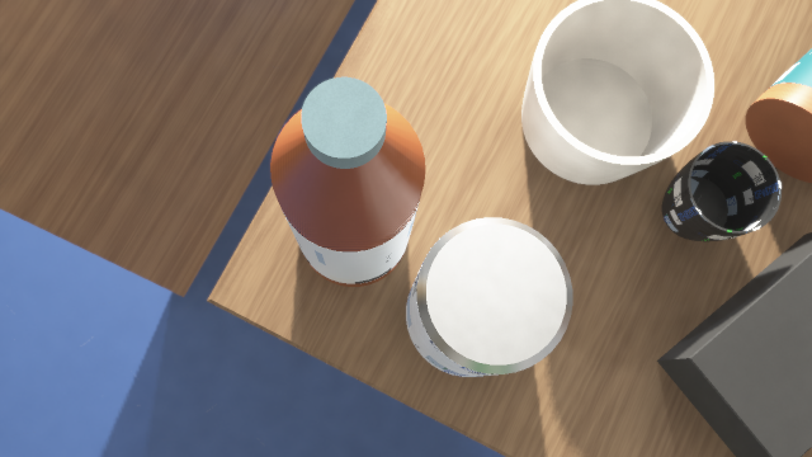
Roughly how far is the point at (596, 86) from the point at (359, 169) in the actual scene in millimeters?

258

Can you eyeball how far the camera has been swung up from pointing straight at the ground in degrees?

12

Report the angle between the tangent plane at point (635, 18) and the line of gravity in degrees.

5

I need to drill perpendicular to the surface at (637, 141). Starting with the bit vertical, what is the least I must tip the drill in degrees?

0

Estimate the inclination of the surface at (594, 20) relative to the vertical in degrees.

5

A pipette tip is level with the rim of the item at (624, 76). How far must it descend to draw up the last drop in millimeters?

65

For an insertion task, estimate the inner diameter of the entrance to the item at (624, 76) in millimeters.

94

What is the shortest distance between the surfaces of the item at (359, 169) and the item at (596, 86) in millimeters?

84

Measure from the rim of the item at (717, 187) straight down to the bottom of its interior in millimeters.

51

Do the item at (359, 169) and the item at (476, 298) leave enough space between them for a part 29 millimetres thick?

No.

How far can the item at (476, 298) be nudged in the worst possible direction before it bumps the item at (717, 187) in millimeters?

96

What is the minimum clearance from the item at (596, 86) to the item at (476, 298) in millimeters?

62

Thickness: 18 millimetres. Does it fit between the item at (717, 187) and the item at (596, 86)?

No.

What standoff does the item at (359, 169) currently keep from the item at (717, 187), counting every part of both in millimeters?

154

